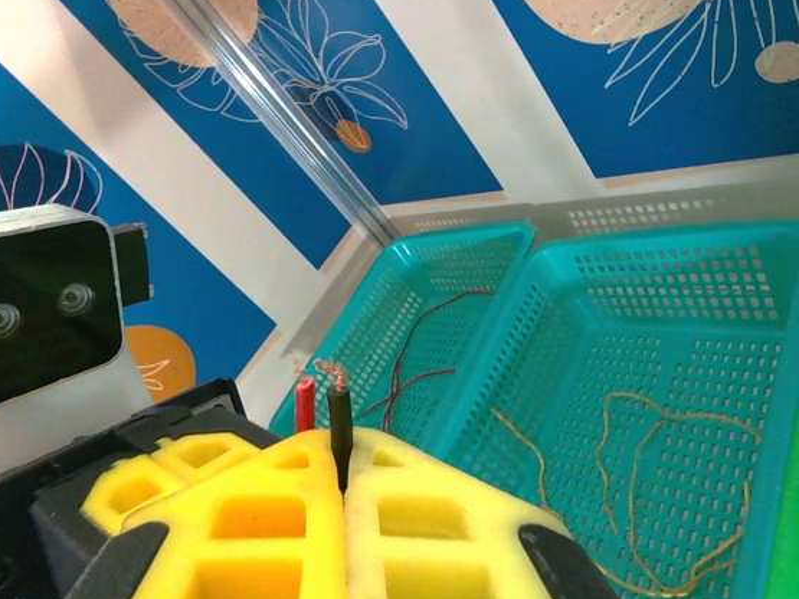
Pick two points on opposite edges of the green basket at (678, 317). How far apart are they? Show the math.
Real size ≈ 29.9 cm
Edges: (614, 235), (614, 572)
Size in pixels = 572 - 235 = 337 px
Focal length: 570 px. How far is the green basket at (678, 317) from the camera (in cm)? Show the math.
Depth = focal length × real size / size in pixels = 570 × 29.9 / 337 = 50.6 cm
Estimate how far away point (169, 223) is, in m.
0.767
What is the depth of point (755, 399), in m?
0.468
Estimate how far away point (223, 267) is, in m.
0.811
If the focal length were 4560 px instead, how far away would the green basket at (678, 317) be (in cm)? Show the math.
Depth = focal length × real size / size in pixels = 4560 × 29.9 / 337 = 404.6 cm
